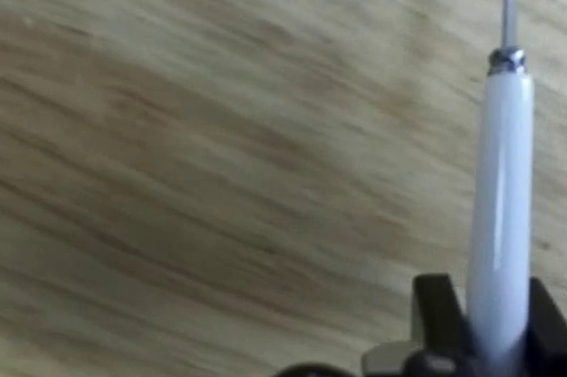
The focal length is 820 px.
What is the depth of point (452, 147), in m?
0.188
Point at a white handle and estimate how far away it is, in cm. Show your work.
Pixel: (497, 281)
Opposite edges: (471, 236), (529, 238)
Size in pixels = sqrt((529 - 471)^2 + (238 - 236)^2) = 58 px
Actual size ≈ 1.1 cm
Distance = focal length * actual size / size in pixels = 820 * 1.1 / 58 = 15.6 cm
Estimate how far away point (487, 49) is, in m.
0.183
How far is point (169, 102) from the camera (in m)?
0.172
